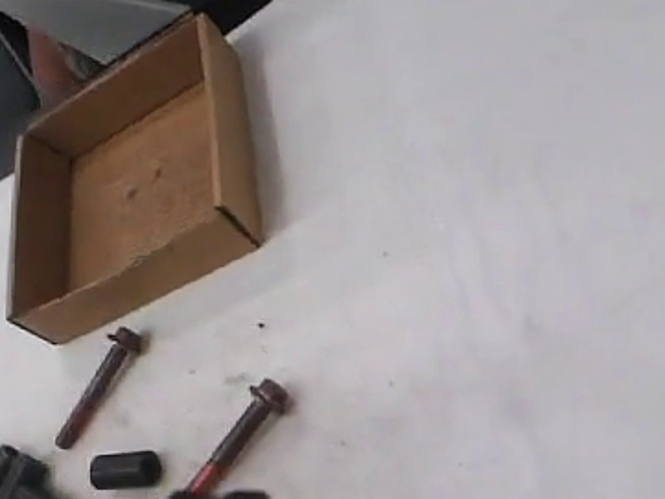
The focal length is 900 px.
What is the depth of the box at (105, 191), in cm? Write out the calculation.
Real span ≈ 16.3 cm
Opposite edges: (11, 239), (248, 120)
Apparent span = √((248 − 11)² + (239 − 120)²) = 265 px
Distance = focal length × real span / apparent span = 900 × 16.3 / 265 = 55.4 cm
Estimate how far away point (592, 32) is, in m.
0.405
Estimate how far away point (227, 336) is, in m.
0.458
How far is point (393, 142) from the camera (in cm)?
44.8
